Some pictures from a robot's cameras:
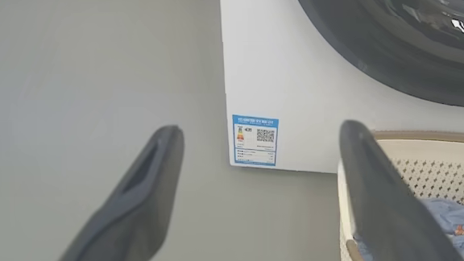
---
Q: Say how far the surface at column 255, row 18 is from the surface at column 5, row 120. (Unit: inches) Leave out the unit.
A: 20.9
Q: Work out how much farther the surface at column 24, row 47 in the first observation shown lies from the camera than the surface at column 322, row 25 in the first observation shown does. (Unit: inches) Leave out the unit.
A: 19.0
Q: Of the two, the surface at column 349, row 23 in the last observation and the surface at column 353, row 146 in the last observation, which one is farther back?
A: surface at column 349, row 23 in the last observation
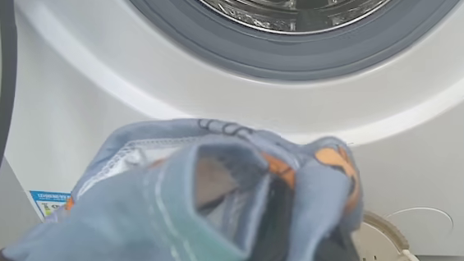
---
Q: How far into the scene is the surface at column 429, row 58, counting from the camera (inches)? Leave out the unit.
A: 13.7
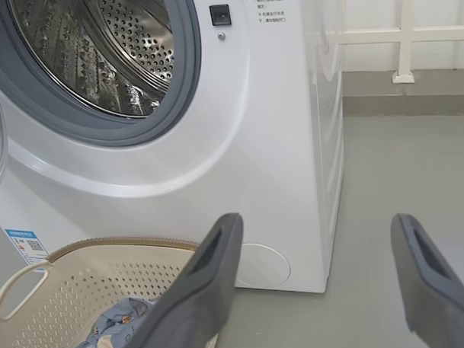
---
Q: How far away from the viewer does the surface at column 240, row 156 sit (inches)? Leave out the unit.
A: 19.1
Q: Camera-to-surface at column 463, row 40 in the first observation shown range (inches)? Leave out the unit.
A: 15.3
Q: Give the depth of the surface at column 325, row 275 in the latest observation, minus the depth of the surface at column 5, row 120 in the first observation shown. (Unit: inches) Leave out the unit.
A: -6.4
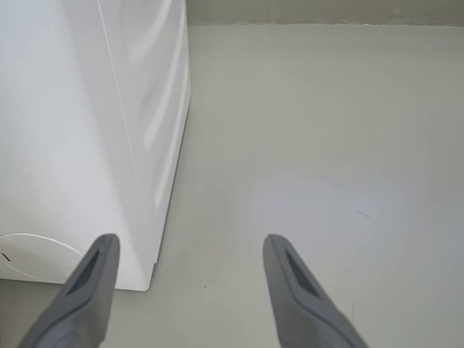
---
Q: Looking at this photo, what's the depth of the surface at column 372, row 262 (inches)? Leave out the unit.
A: 18.1
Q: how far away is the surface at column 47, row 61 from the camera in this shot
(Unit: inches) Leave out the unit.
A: 7.5
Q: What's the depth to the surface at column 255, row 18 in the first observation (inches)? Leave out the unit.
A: 17.1
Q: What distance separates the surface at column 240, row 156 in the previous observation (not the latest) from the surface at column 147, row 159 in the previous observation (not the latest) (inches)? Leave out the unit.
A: 5.9
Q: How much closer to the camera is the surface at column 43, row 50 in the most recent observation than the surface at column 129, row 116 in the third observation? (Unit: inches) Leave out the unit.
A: 16.3
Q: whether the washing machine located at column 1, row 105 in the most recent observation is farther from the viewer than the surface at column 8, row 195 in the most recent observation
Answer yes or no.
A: no
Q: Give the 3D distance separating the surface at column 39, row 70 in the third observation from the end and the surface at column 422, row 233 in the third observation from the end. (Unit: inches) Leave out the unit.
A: 18.2
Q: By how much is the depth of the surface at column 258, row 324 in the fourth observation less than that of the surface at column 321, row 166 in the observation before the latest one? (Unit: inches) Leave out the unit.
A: 3.9
